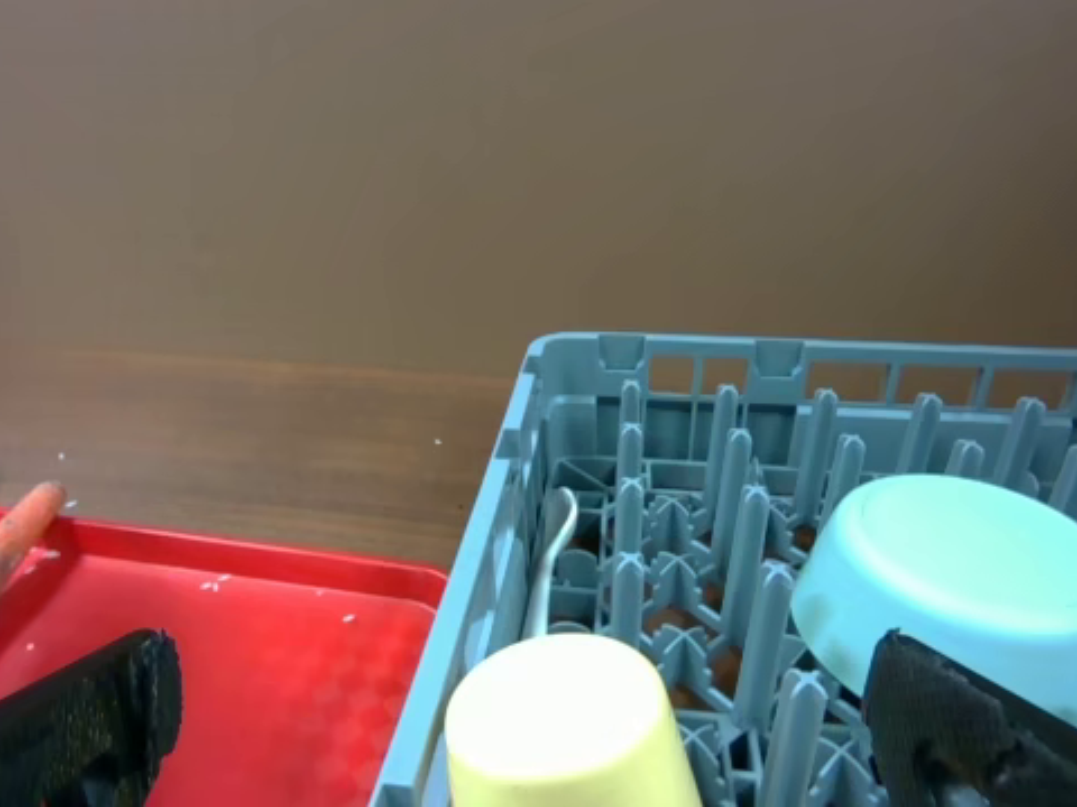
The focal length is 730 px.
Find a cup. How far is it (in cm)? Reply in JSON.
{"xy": [559, 727], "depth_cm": 17.1}
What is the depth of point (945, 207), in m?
0.523
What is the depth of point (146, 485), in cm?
49.4
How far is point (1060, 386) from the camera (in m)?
0.435
